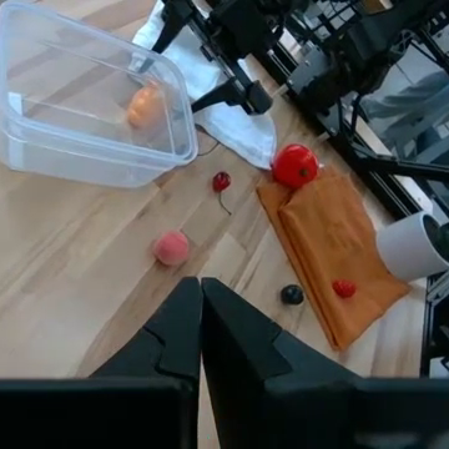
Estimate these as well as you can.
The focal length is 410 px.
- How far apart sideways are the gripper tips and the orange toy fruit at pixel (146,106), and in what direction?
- left: 3.5 centimeters
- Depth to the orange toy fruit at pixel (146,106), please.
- 41.7 centimeters
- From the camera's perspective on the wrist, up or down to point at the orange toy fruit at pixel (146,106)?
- up
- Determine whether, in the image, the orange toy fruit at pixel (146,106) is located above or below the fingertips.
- above
